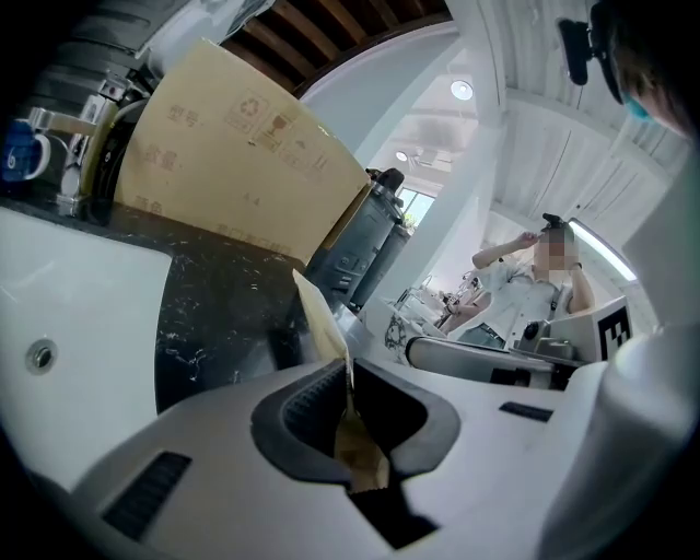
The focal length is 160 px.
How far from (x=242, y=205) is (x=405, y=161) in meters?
6.18

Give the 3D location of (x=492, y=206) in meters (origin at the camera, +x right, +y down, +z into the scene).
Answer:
(2.317, -1.189, 2.053)

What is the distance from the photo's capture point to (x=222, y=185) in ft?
0.76

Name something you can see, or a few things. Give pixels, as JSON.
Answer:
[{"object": "sachet", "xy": [325, 325]}]

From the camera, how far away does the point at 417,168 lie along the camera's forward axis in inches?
182.19

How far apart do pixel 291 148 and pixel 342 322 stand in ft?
1.13

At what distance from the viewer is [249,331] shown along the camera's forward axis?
14.0 cm

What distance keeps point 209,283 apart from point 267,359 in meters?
0.11

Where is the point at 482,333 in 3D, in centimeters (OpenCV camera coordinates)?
(64.0, 26.1, 64.8)

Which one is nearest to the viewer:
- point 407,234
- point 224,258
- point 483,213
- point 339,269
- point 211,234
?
point 224,258

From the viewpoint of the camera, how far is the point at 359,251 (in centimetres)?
105.4

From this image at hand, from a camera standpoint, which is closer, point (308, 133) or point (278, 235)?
point (308, 133)

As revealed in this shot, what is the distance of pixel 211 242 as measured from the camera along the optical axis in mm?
233

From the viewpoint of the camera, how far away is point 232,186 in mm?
245

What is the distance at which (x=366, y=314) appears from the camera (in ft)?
2.68

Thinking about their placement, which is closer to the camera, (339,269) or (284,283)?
(284,283)

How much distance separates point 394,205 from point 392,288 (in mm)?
620

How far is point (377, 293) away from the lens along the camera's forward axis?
4.342ft
